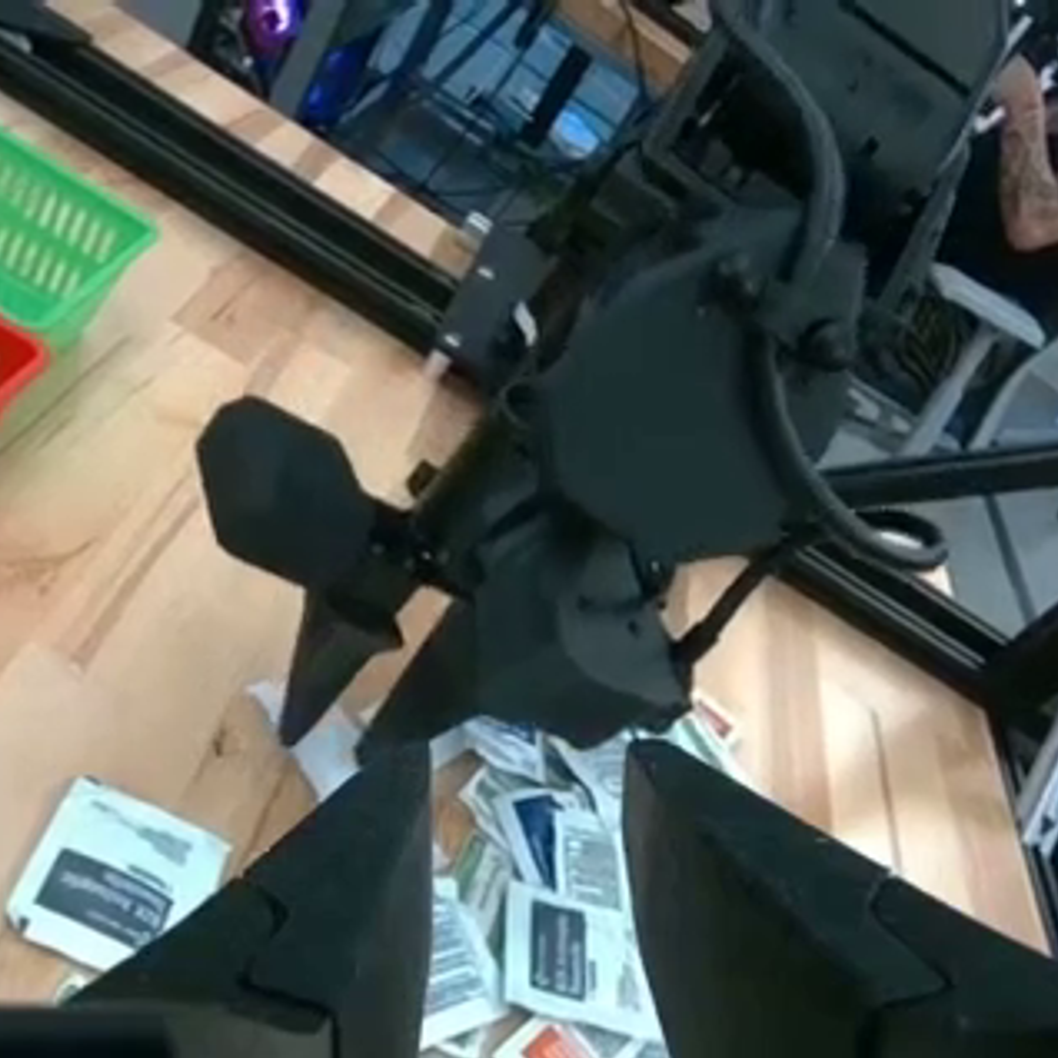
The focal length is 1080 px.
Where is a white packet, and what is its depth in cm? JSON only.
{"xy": [121, 870], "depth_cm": 32.2}
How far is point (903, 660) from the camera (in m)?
0.672
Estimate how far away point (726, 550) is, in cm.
24.8
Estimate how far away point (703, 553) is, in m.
0.248
